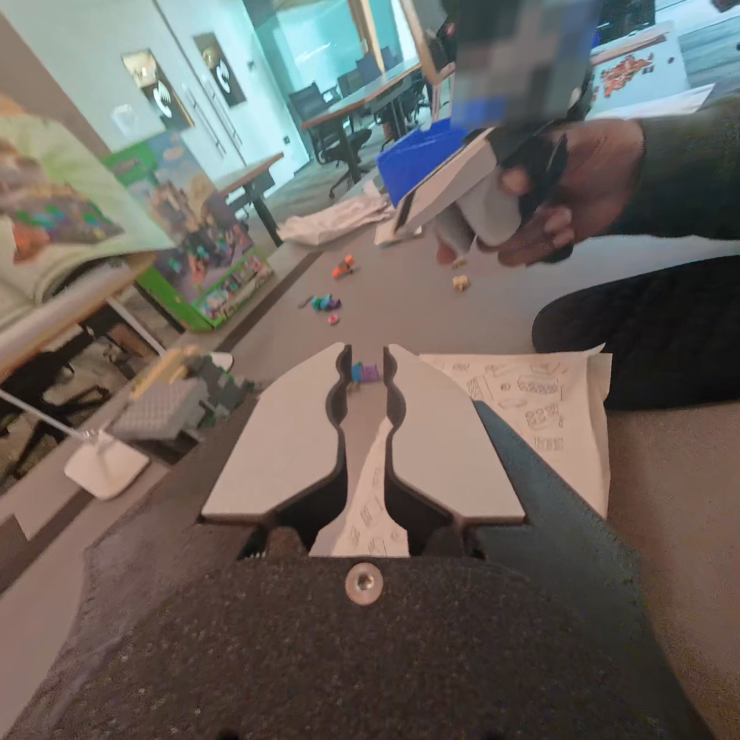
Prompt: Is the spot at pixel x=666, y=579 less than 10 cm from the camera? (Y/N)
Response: N

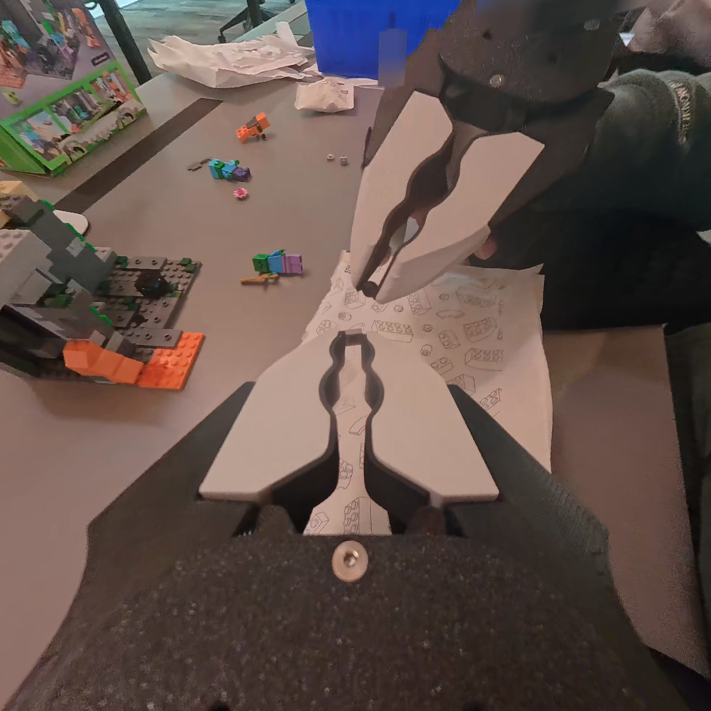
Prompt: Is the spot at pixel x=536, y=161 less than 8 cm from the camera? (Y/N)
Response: N

